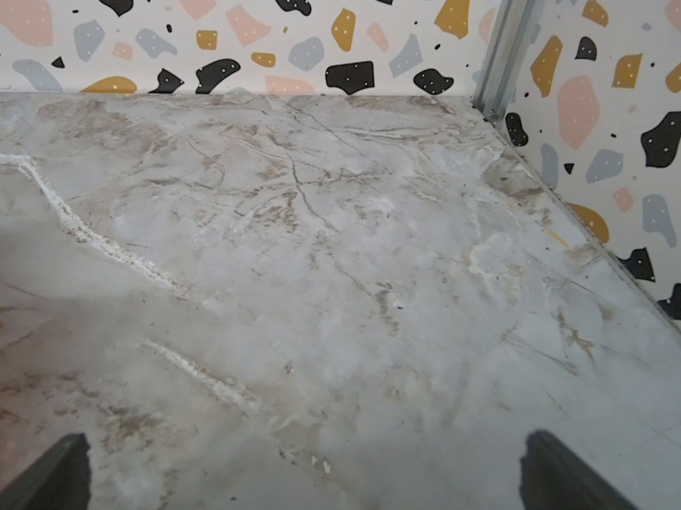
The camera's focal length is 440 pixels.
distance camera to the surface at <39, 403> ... 19.7 cm
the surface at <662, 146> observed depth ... 34.6 cm
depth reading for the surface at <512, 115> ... 50.6 cm
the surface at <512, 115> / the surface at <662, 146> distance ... 18.2 cm
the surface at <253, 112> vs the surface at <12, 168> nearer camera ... The surface at <12, 168>
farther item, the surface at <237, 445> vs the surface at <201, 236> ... The surface at <201, 236>
